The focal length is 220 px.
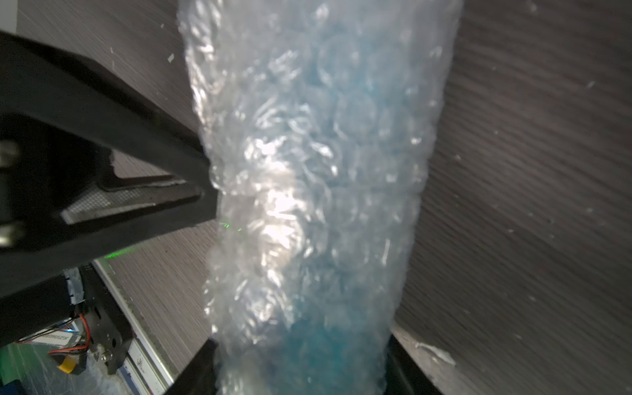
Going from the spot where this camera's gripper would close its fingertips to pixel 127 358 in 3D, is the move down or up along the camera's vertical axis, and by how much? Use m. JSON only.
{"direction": "down", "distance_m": 0.100}

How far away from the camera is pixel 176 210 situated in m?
0.08

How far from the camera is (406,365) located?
6.7 centimetres

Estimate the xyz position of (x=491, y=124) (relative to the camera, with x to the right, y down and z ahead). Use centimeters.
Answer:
(6.8, -2.5, 8.0)

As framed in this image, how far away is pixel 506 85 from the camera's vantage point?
0.254ft

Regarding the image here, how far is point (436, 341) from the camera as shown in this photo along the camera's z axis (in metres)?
0.10

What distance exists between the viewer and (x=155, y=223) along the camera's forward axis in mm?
82

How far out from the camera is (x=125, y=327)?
21.5cm

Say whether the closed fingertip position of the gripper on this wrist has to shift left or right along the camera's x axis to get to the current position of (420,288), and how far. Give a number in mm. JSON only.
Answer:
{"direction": "right", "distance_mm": 50}

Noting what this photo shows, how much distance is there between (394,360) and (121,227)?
0.10 meters

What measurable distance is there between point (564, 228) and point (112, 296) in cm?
33.4

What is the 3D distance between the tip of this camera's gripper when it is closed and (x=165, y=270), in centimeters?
14.8

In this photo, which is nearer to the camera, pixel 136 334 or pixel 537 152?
pixel 537 152

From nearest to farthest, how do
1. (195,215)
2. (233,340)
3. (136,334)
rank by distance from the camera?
(233,340) < (195,215) < (136,334)

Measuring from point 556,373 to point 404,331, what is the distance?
2.00 inches

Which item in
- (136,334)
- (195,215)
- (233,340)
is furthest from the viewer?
(136,334)

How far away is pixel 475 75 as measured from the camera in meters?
0.08

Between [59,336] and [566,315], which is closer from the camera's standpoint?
[566,315]

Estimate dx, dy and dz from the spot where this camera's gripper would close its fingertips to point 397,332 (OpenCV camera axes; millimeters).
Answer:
(43, 8, 8)

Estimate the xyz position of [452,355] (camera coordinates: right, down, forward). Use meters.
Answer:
(0.063, 0.063, 0.095)

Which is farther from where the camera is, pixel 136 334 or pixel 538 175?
pixel 136 334

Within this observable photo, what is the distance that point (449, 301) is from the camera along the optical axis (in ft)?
0.30

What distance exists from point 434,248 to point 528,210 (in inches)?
1.30

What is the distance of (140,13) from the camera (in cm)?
16.0

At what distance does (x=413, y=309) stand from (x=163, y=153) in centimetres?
11.7

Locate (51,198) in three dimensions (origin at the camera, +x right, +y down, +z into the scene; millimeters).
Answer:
(-80, 0, 69)

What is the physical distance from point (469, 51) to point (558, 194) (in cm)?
5.5
